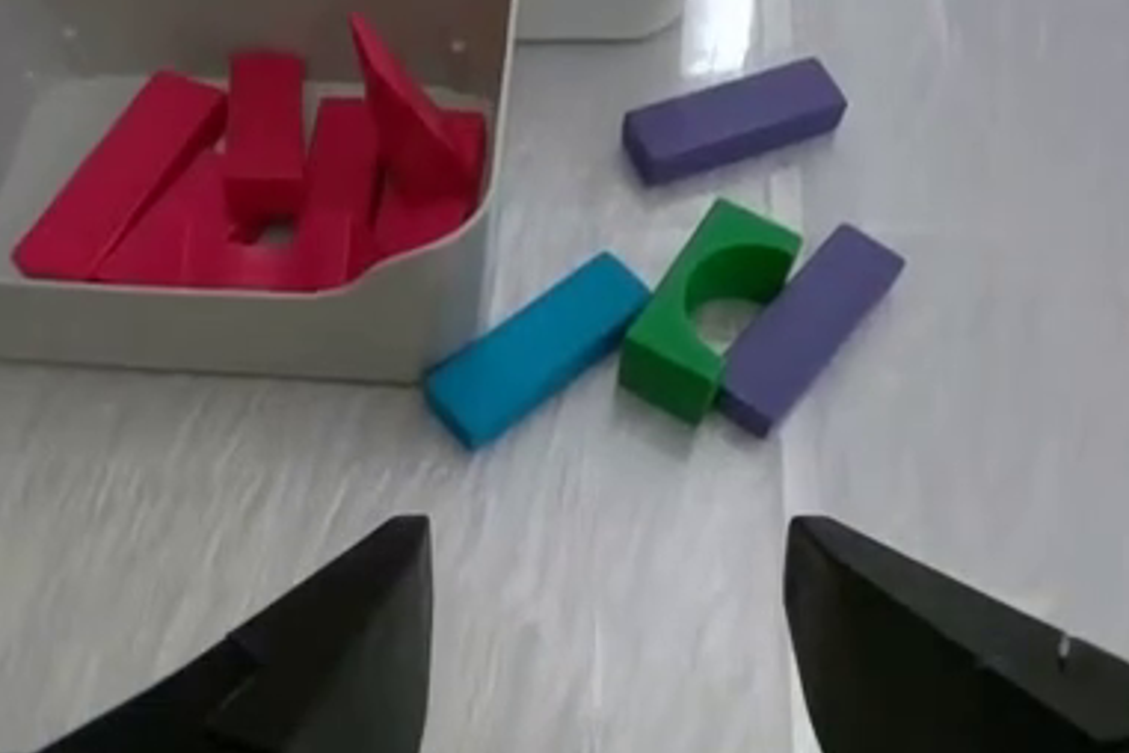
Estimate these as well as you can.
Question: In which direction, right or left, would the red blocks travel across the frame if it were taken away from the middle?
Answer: left

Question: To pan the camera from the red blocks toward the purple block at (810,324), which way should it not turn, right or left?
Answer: left

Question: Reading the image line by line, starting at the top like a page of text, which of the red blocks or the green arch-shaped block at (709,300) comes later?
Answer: the green arch-shaped block

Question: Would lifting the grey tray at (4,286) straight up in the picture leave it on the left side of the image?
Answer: yes

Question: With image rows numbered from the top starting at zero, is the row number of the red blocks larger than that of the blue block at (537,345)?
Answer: no

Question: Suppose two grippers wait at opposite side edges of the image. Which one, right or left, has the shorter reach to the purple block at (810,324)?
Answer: right

